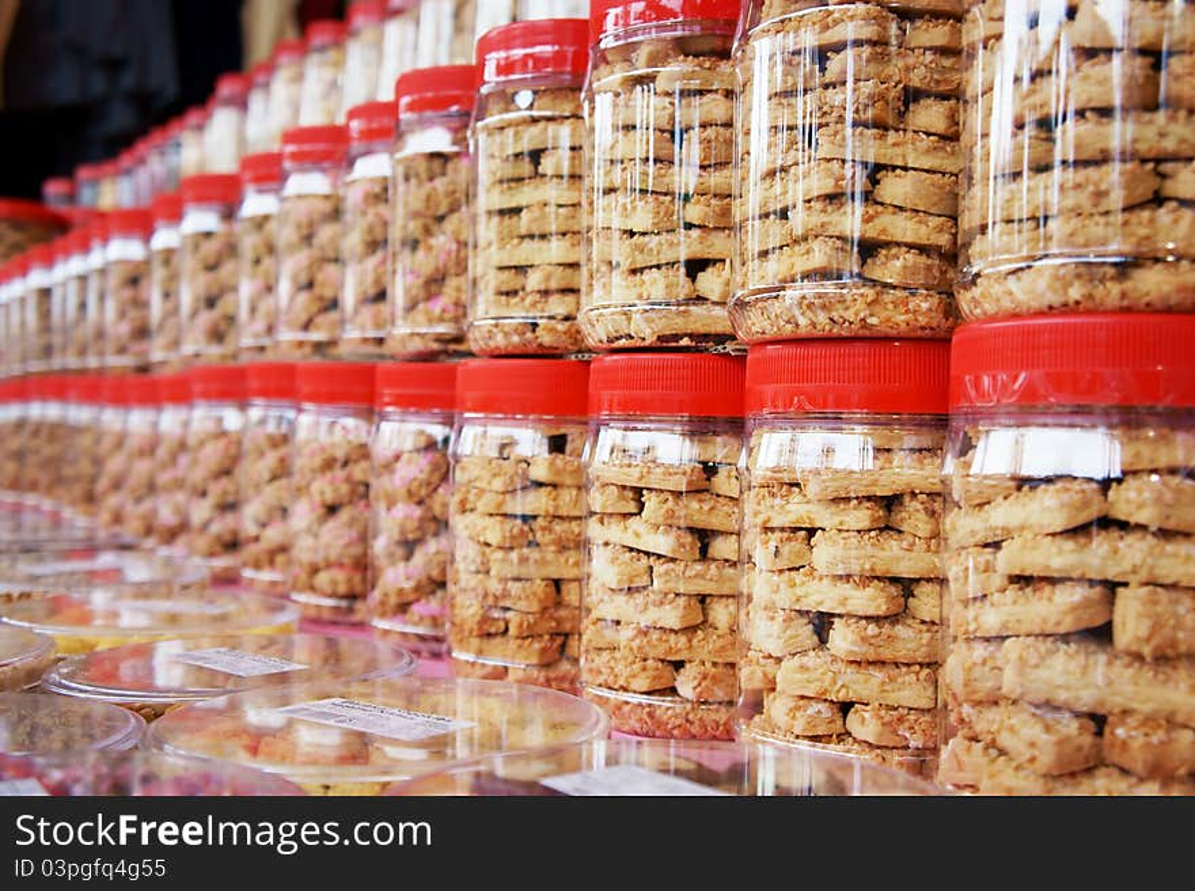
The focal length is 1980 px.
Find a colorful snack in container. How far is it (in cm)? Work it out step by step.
Position in the image: (663, 543)
Opposite edges: (660, 734), (666, 356)
Apparent span = sqrt((666 - 660)^2 + (734 - 356)^2) = 378 px
Real span: about 17.0 cm
Distance from the camera = focal length * real span / apparent span = 1980 * 17.0 / 378 = 89.0 cm
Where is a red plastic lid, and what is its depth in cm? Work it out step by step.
Position in the image: (848, 376)
Opposite edges: (747, 376), (948, 374)
Apparent span = sqrt((948 - 747)^2 + (376 - 374)^2) = 201 px
Real span: about 8.1 cm
Distance from the camera = focal length * real span / apparent span = 1980 * 8.1 / 201 = 79.8 cm
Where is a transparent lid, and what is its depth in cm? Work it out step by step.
Position in the image: (670, 772)
Opposite edges: (389, 792), (930, 784)
Apparent span = sqrt((930 - 389)^2 + (792 - 784)^2) = 541 px
Real span: about 20.1 cm
Distance from the camera = focal length * real span / apparent span = 1980 * 20.1 / 541 = 73.6 cm
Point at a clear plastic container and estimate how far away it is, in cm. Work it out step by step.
Position in the image: (375, 727)
Opposite edges: (147, 739), (603, 719)
Apparent span = sqrt((603 - 147)^2 + (739 - 719)^2) = 456 px
Real span: about 19.0 cm
Distance from the camera = focal length * real span / apparent span = 1980 * 19.0 / 456 = 82.5 cm
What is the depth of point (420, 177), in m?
1.15
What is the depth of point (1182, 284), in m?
0.70
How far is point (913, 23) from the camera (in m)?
0.79
